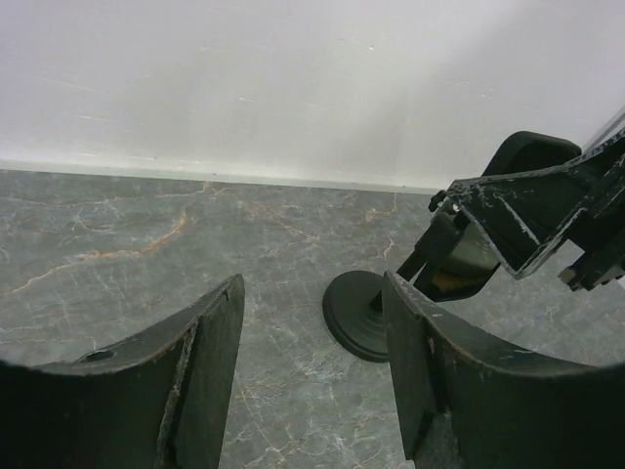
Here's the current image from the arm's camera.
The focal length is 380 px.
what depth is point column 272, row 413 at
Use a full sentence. The camera sees point column 272, row 413 at a depth of 32.8 cm.
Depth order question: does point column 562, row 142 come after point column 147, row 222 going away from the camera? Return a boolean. False
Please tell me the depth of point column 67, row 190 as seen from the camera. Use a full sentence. In this image, the depth of point column 67, row 190 is roughly 40.5 cm.
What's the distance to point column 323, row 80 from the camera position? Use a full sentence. Point column 323, row 80 has a depth from the camera of 47.8 cm.
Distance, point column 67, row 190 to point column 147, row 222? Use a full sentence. Point column 67, row 190 and point column 147, row 222 sit about 9.0 cm from each other.
